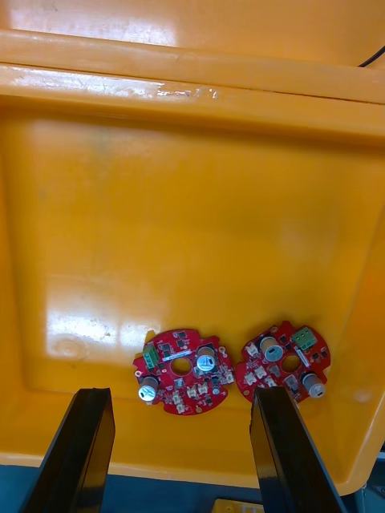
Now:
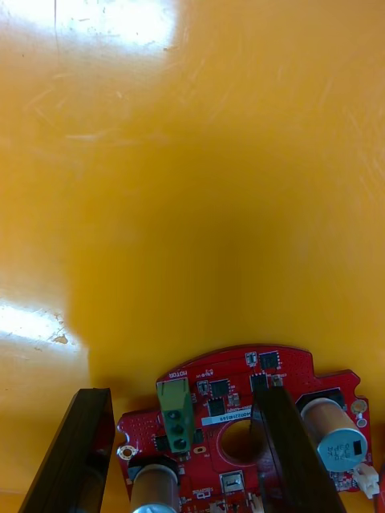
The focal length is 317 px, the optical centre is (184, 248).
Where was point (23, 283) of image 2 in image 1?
[93, 317]
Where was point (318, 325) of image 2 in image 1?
[198, 319]
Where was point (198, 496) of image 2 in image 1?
[168, 389]
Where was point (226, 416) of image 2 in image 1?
[171, 357]
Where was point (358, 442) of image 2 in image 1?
[210, 359]
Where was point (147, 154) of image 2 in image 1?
[123, 275]
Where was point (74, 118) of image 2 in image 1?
[100, 269]
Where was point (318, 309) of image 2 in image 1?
[195, 314]
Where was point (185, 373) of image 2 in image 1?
[152, 342]
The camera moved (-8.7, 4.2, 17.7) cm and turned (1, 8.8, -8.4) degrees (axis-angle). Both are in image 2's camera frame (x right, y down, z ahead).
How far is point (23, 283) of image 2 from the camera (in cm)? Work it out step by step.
In image 1: (93, 317)
Lens distortion: small
With the camera's turn undone = (93, 317) rotated by (-1, -8.8, 8.4) degrees = (27, 309)
Shift in y = 309 − 283 = 26 px
Pixels from centre = 309 − 248 = 61 px
Depth = (focal length × move down − pixels from centre × move ahead) ÷ shift = (317 × 4.2 − 61 × 17.7) ÷ 26 = (1331.4 − 1079.7) ÷ 26 = 251.7 ÷ 26 = 9.7 cm
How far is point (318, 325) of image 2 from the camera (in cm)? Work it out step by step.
In image 1: (198, 319)
Lens distortion: small
With the camera's turn undone = (198, 319) rotated by (-1, -8.8, 8.4) degrees = (138, 323)
Shift in x = 138 − 318 = -180 px
Pixels from centre = 138 − 184 = -46 px
Depth = (focal length × move right − pixels from centre × move ahead) ÷ shift = (317 × (-8.7) − (-46) × 17.7) ÷ (-180) = (-2757.9 − (-814.2)) ÷ (-180) = -1943.7 ÷ (-180) = 10.8 cm
